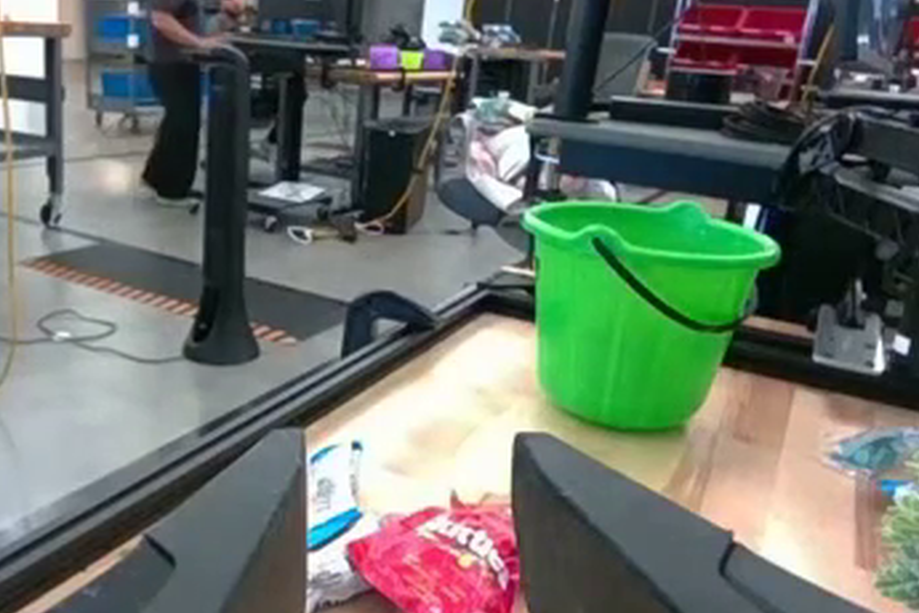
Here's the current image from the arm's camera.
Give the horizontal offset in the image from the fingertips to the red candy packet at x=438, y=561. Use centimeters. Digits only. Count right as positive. 3
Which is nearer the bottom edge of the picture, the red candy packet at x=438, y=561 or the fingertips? the red candy packet at x=438, y=561
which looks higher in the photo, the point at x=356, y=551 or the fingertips the fingertips
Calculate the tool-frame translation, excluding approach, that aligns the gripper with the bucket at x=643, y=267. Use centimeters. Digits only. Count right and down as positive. 17, 9
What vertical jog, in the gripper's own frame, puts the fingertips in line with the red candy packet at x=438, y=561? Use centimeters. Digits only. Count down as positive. 18
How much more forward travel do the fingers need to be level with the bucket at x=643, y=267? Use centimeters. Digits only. 40
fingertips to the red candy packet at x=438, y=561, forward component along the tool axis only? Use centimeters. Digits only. 23
